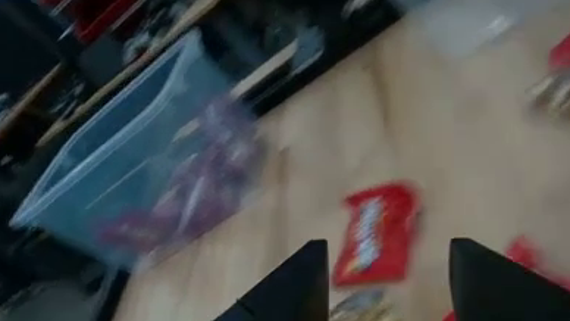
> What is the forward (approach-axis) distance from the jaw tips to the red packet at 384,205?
I'd say 23cm.
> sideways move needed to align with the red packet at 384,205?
2cm right or so.
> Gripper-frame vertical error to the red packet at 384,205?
Move the gripper 8cm down.
